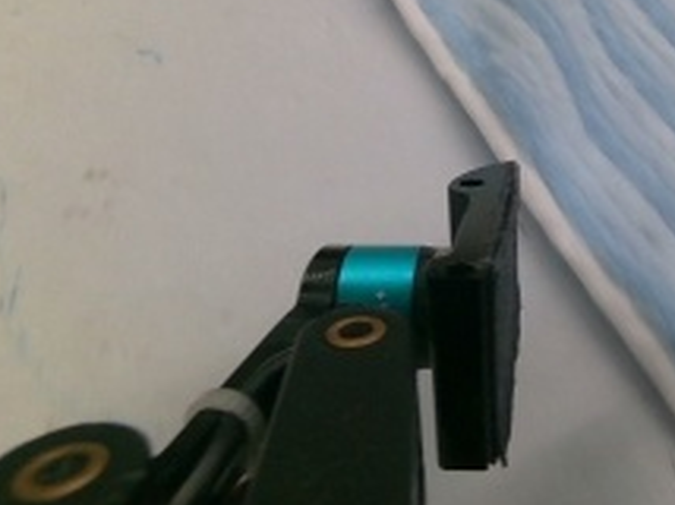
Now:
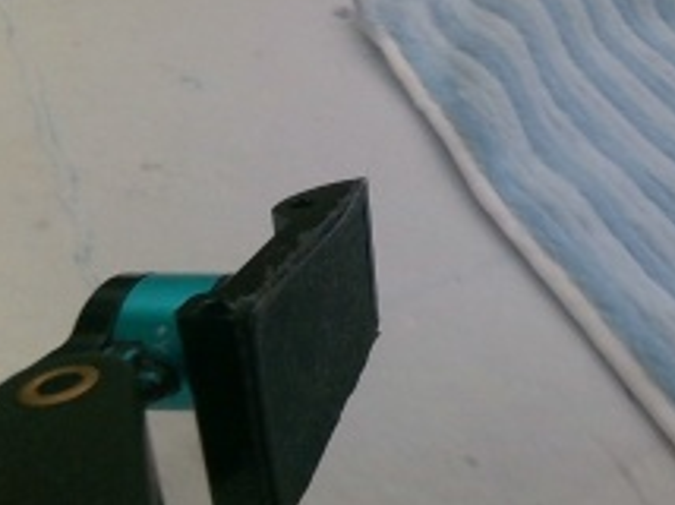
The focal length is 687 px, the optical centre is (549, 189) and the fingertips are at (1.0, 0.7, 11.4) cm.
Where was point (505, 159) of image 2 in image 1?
[552, 144]
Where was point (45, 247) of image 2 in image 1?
out of view
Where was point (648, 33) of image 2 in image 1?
out of view
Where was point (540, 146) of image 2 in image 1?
[595, 125]
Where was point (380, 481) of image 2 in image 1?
out of view
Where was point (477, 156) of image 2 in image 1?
[519, 141]
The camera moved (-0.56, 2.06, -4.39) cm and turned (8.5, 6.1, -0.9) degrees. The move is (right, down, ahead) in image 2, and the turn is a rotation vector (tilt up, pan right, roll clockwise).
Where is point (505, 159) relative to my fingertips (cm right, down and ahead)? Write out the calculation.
In image 1: (552, 144)
Lens distortion: small
With the camera's turn undone = (552, 144) rotated by (-8.5, -6.1, 0.9) degrees = (478, 246)
Disparity in y = 246 - 159 = 87 px
Pixels from centre = 246 - 189 = 57 px
Depth = (focal length × move down - pixels from centre × move ahead) / disparity = (687 × 2.06 - 57 × (-4.39)) / 87 = (1415.22 - (-250.23)) / 87 = 1665.45 / 87 = 19.1 cm
Right of the camera = (x - centre x) × depth / focal length = (505 - 549) × 19.1 / 687 = -1.2 cm
Down from the camera = (y - centre y) × depth / focal length = (159 - 189) × 19.1 / 687 = -0.8 cm
Offset = (right, down, depth) - fingertips = (-1.2, -0.8, 19.1) - (1.0, 0.7, 11.4) = (-2.2, -1.5, 7.7) cm
Between the fingers? no
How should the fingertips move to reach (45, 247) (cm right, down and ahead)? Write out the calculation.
In image 1: out of view, so can't triangulate
Depth by eye ≈ 14.7 cm
Right of the camera = (x - centre x) × depth / focal length = (45 - 549) × 14.7 / 687 = -10.8 cm
Down from the camera = (y - centre y) × depth / focal length = (247 - 189) × 14.7 / 687 = 1.2 cm
Offset = (right, down, depth) - fingertips = (-10.8, 1.2, 14.7) - (1.0, 0.7, 11.4) = (-11.8, 0.5, 3.3) cm
Between the fingers? no
